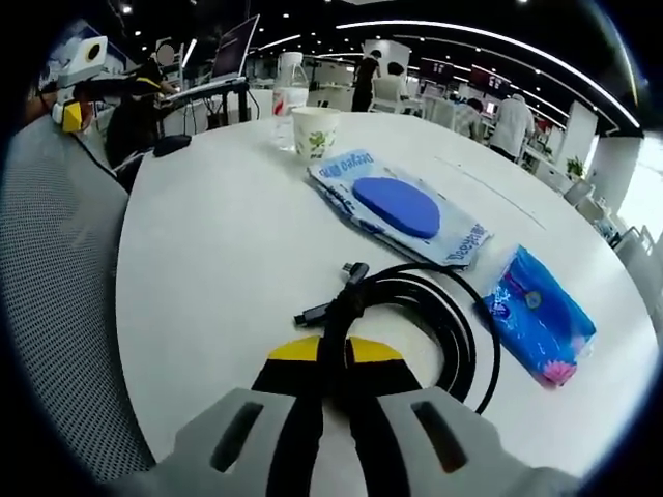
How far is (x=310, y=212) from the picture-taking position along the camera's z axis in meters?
0.219

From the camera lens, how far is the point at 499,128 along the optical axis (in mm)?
1725

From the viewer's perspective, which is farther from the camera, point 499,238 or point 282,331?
point 499,238

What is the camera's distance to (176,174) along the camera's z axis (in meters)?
0.277

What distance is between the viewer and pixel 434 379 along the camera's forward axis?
0.106 meters

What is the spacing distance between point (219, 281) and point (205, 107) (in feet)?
5.680

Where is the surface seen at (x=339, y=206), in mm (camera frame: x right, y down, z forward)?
(3, -38, 220)

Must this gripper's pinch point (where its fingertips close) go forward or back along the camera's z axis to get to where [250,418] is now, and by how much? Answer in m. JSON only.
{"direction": "back", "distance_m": 0.080}

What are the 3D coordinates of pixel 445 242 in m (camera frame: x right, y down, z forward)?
(0.106, -0.001, 0.194)

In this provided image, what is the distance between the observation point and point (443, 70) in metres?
2.300

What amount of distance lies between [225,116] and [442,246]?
1736mm

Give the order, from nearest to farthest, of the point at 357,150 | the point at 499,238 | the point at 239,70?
the point at 499,238
the point at 357,150
the point at 239,70

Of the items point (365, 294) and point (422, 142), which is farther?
point (422, 142)

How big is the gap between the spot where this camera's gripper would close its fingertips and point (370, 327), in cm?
1.2

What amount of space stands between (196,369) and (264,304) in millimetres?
65

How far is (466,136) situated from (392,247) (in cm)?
244.0

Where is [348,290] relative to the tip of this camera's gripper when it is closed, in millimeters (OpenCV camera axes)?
(-3, -26, 9)

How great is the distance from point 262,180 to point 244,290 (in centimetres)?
16.9

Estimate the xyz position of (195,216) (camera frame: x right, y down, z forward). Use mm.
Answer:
(-151, -29, 200)

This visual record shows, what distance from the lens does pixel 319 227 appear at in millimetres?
204

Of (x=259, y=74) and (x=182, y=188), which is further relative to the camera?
(x=259, y=74)

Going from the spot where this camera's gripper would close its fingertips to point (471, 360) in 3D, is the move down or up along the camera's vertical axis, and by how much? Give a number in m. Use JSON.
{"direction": "down", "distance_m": 0.022}

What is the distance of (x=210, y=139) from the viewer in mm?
415

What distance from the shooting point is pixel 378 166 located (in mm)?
293

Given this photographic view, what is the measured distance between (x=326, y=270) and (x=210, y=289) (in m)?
0.090

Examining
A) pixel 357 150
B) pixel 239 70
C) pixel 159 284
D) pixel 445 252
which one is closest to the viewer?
pixel 159 284

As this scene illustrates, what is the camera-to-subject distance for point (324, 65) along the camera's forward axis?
440.1 cm
